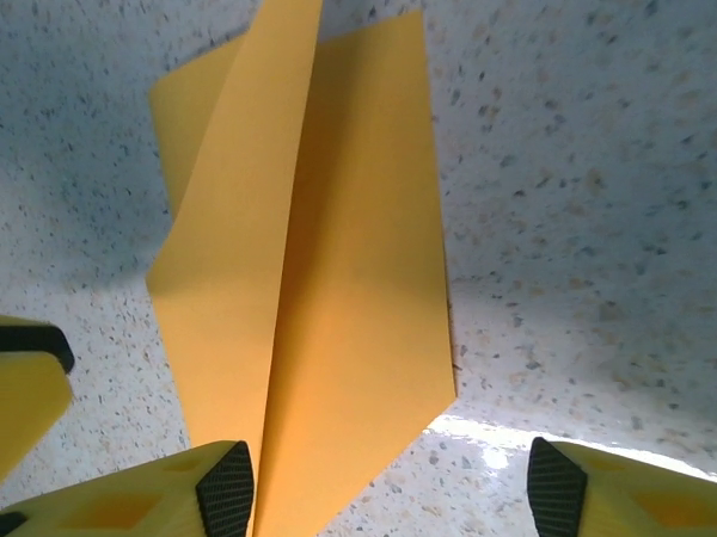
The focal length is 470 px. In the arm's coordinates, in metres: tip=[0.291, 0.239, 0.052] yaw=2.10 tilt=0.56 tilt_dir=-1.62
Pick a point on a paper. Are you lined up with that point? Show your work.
Paper: pixel (306, 331)
Spot straight below the gripper: (459, 394)
Error right in the picture ~ -0.050 m
Error up in the picture ~ 0.013 m
Picture right, in the arm's axes = (cos(yaw), sin(yaw)) = (cos(2.10), sin(2.10)) = (-0.505, 0.863)
Picture up, in the arm's axes = (-sin(yaw), cos(yaw)) = (-0.863, -0.505)
Move = error right * picture right + error up * picture up = -0.050 * (-0.505, 0.863) + 0.013 * (-0.863, -0.505) = (0.014, -0.050) m
Target = tip + move = (0.291, 0.239) + (0.014, -0.050) = (0.305, 0.189) m
Length of the move = sqrt(0.014**2 + (-0.050)**2) = 0.052 m
Lined up (within 0.02 m)? 0.052 >= 0.02, so no
